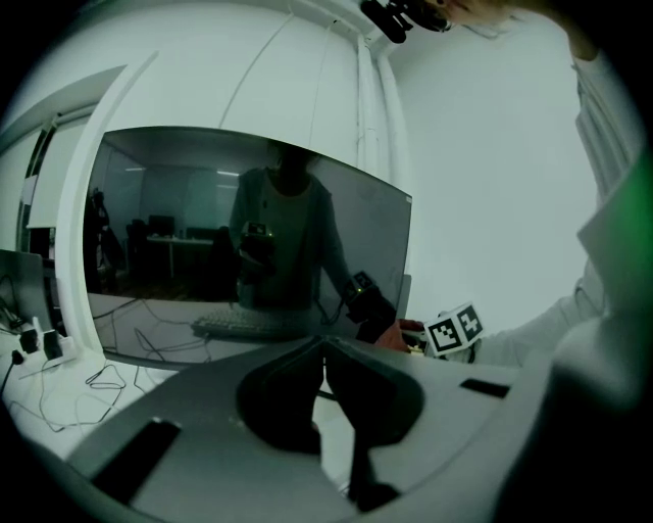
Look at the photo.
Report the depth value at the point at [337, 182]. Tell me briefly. It's about 0.236 meters away.
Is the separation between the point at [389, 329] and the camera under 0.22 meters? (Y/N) N
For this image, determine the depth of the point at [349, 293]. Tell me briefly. Its depth is about 0.275 meters.
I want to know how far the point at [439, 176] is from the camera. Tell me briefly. 0.600 meters, roughly.
